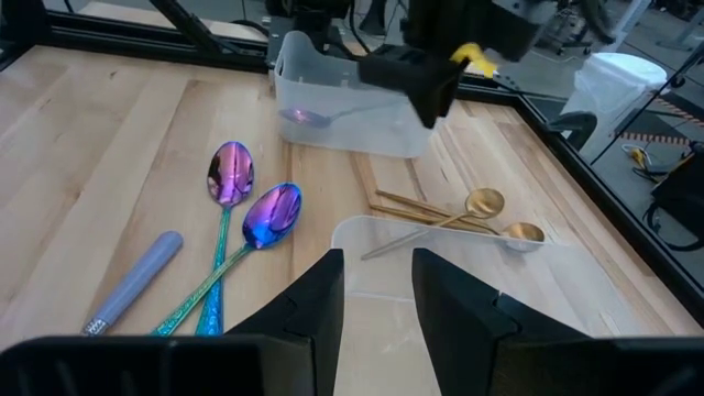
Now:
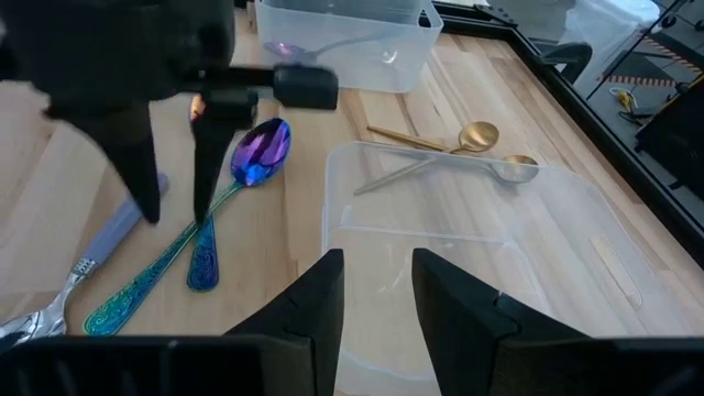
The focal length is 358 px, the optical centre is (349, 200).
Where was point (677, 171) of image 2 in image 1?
[696, 229]
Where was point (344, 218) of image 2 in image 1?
[350, 283]
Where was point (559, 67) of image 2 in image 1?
[565, 134]
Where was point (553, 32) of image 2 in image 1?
[563, 90]
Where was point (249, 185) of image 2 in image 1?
[258, 248]
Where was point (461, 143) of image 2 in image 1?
[467, 209]
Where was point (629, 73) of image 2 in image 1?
[642, 130]
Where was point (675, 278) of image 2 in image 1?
hidden
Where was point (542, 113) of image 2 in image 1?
[549, 179]
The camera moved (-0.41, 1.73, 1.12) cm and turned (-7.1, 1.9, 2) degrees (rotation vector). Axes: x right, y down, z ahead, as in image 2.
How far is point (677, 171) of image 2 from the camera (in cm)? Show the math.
Match in image 1: (696, 229)
Lens distortion: small
Without the rotation = (696, 229) rotated by (7.1, -1.9, -2) degrees = (674, 173)
Shift in x = 674 - 677 = -3 px, too small to triangulate
Estimated depth ≈ 195.6 cm
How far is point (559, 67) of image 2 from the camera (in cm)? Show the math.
Match in image 1: (565, 134)
Lens distortion: small
Without the rotation = (565, 134) rotated by (7.1, -1.9, -2) degrees = (553, 81)
Shift in y = 81 - 67 = 14 px
Pixels from centre = 81 - 200 = -119 px
Depth = (focal length × move down - pixels from centre × move ahead) / shift = (358 × 1.73 - (-119) × 1.12) / 14 = (619.34 - (-133.28)) / 14 = 752.62 / 14 = 53.8 cm
